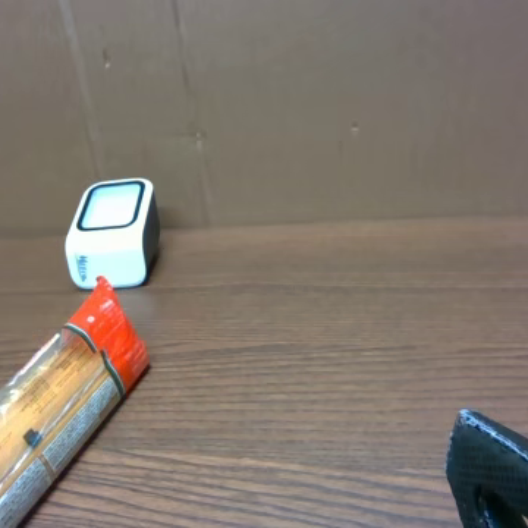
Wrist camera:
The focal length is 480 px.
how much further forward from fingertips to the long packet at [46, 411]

Approximately 15.9 centimeters.

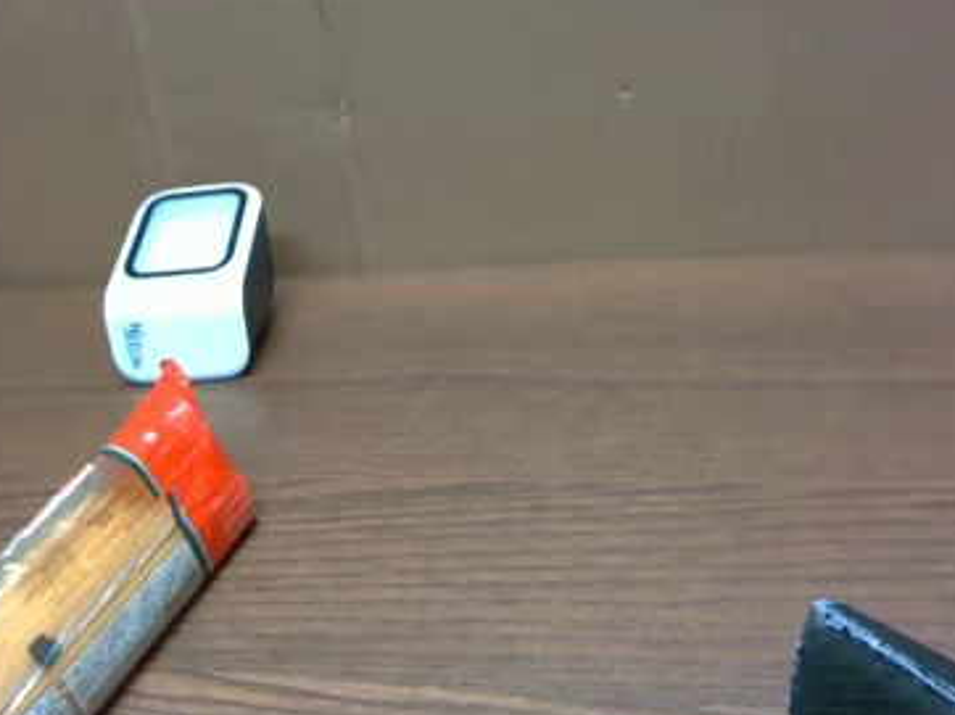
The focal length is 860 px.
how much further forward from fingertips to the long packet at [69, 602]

Approximately 15.9 centimeters.

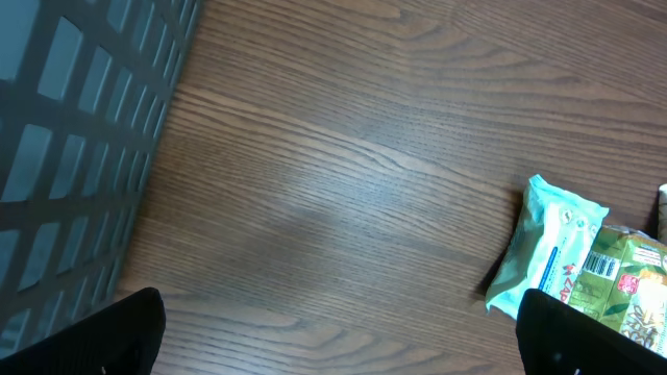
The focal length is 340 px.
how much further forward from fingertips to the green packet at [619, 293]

Approximately 15.2 centimeters.

